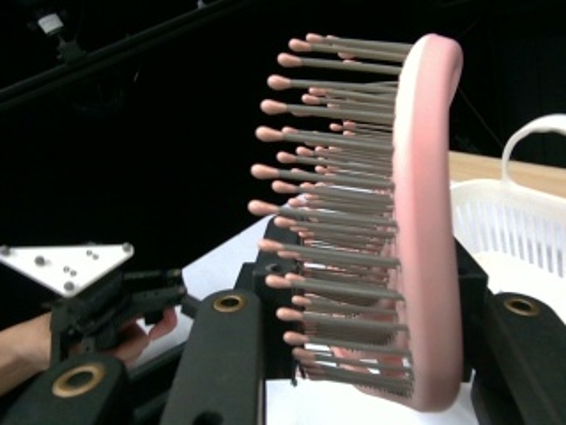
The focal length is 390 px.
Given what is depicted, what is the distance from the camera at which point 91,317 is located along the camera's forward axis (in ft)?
1.137

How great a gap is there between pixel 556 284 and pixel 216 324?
0.300 m

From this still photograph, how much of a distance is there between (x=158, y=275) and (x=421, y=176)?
1.199 feet

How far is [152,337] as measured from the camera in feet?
1.272

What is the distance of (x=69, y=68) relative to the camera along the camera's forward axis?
0.930 metres

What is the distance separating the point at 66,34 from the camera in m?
0.918

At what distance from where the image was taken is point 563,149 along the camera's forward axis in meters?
1.221

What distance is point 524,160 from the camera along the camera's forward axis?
1.348 m

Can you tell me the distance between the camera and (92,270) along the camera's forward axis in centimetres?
32.2

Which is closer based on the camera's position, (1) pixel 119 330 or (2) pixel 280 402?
(2) pixel 280 402

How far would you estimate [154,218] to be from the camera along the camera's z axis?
1.113 m

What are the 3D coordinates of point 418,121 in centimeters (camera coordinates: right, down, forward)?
(2.4, -1.6, 6.6)

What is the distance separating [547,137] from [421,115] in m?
1.489

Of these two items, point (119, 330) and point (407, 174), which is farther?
point (119, 330)

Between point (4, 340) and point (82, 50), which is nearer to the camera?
point (4, 340)

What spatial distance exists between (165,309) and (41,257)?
0.115 m

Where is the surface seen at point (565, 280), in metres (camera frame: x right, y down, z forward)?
(0.211, 0.051, 0.269)

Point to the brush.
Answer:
(400,231)
